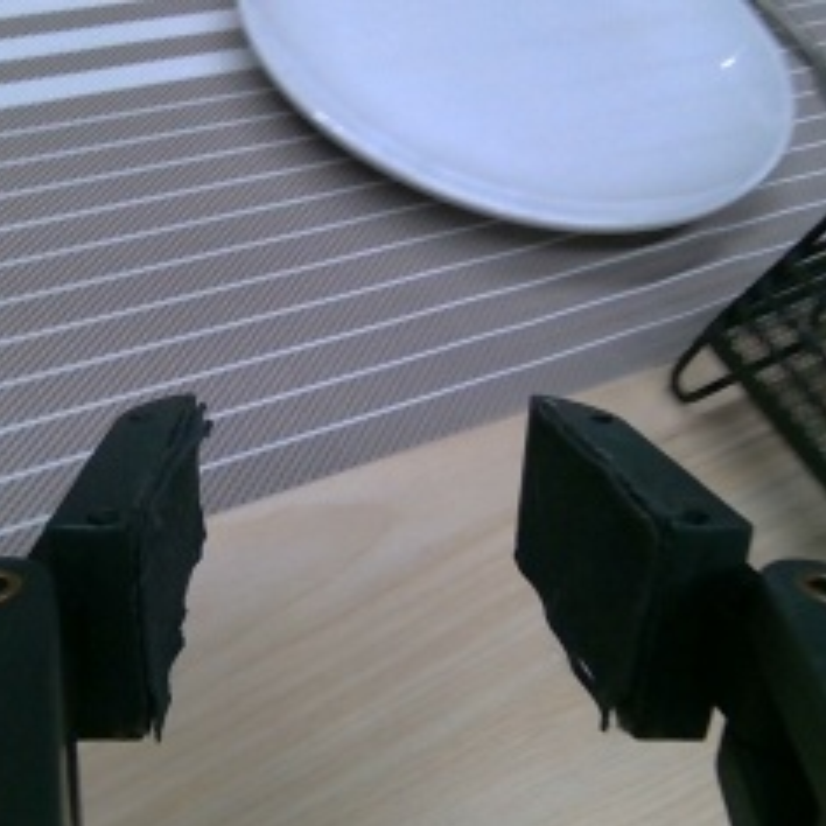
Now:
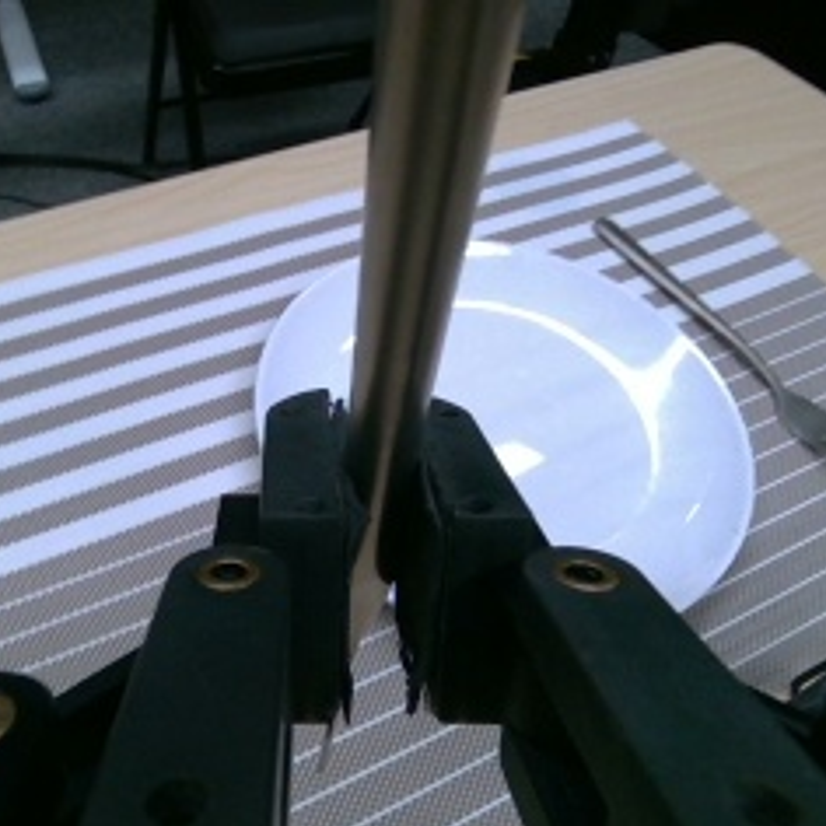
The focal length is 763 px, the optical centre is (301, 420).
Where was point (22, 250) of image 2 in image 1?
out of view
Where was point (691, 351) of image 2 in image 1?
[734, 1]
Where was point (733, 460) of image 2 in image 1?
[771, 100]
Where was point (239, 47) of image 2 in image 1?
out of view
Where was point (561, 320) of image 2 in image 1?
out of view
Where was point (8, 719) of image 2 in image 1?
on the gripper
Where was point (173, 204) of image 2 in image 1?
out of view
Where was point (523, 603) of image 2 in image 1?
on the gripper
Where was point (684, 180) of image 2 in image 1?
out of view
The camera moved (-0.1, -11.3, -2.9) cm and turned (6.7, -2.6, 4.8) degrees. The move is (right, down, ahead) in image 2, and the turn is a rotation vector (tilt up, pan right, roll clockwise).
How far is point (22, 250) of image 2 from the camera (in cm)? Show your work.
Same point in image 1: out of view, so can't triangulate
Estimated depth ~ 37.8 cm
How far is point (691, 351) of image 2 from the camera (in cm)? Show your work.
Same point in image 1: (734, 1)
Lens distortion: small
With the camera's turn undone = (734, 1) rotated by (-6.7, 2.6, -4.8) degrees = (722, 68)
Shift in y = 68 - 351 = -283 px
Pixels from centre = 68 - 420 = -352 px
Depth = (focal length * move down - pixels from centre * move ahead) / shift = (763 * (-11.3) - (-352) * (-2.9)) / (-283) = (-8621.9 - 1020.8) / (-283) = -9642.7 / (-283) = 34.1 cm
